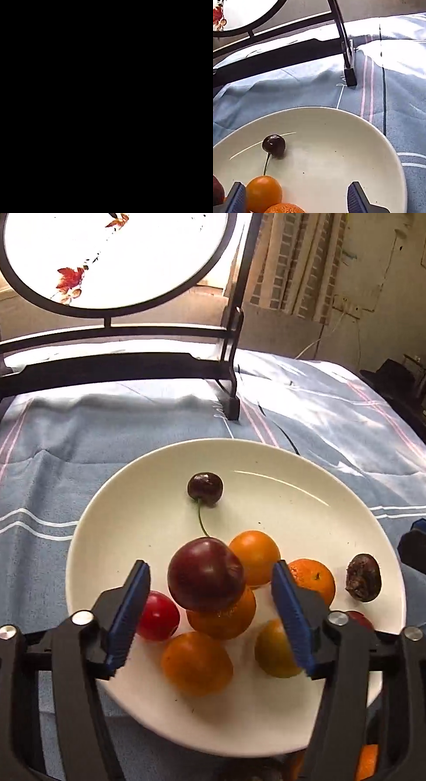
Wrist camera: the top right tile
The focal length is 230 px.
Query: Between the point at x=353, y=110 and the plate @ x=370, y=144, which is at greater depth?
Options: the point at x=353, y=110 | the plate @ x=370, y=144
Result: the point at x=353, y=110
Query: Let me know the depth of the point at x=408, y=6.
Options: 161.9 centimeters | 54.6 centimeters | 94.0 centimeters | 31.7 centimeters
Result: 94.0 centimeters
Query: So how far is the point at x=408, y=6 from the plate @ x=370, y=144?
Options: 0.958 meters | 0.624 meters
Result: 0.958 meters
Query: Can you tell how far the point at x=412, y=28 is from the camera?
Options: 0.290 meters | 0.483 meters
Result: 0.483 meters
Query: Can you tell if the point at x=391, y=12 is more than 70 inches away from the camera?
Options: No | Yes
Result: No
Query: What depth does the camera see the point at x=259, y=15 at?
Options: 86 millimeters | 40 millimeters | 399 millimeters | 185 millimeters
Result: 399 millimeters
